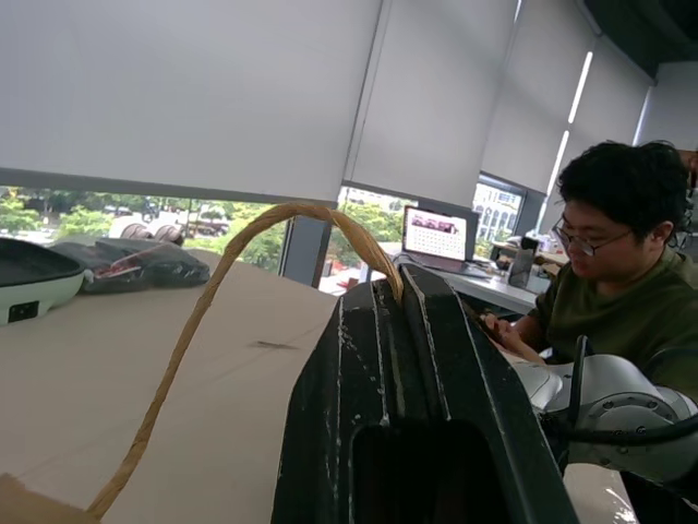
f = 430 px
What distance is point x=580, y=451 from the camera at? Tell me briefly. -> Point x=580, y=451 has a depth from the camera of 270 mm.
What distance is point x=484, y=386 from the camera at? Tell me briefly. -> Point x=484, y=386 has a depth from the camera of 61 mm.
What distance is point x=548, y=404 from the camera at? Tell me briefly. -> Point x=548, y=404 has a depth from the camera of 280 mm.
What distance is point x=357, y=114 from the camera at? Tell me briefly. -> Point x=357, y=114 has a depth from the camera of 1515 mm.
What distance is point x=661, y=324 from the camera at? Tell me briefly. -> Point x=661, y=324 has a depth from the camera of 808 mm.
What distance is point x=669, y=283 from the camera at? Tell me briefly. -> Point x=669, y=283 has a depth from the camera of 820 mm.
